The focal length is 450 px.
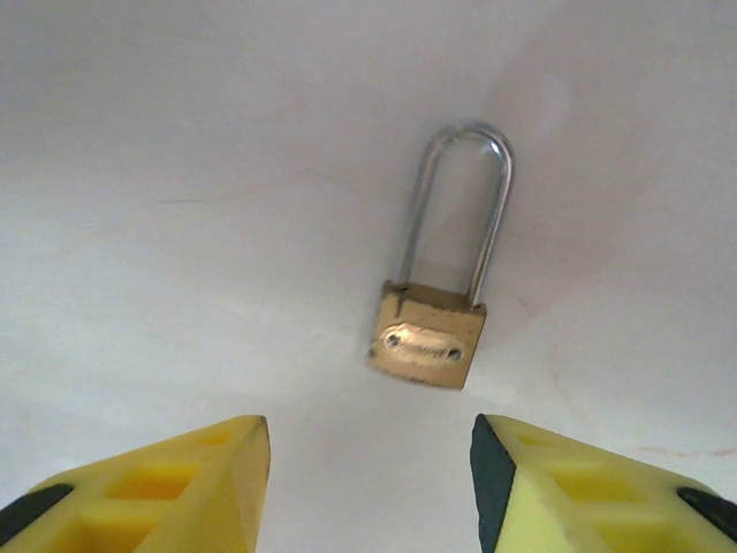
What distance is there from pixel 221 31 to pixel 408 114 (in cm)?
5.4

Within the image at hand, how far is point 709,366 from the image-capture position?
5.10 inches

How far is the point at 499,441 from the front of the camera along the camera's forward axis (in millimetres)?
77

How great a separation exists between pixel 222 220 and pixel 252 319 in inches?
1.30

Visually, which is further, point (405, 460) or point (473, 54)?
point (405, 460)

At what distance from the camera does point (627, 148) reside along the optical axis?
0.114 metres

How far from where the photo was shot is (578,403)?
0.139 meters

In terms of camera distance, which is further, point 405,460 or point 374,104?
point 405,460

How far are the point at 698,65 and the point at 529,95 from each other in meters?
0.039

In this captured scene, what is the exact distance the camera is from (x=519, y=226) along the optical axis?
125 millimetres

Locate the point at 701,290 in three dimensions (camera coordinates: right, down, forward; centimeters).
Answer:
(9.2, 0.4, 12.3)

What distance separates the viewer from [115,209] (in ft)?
0.463

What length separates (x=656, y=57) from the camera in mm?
107

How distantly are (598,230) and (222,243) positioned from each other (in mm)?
109

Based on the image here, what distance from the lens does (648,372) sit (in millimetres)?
133

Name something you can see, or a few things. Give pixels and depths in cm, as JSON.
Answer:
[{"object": "padlock", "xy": [428, 334], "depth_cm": 12.7}]

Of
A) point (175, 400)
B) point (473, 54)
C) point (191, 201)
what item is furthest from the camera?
point (175, 400)

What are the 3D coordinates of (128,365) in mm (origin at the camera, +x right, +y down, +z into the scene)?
(-85, 32, 160)
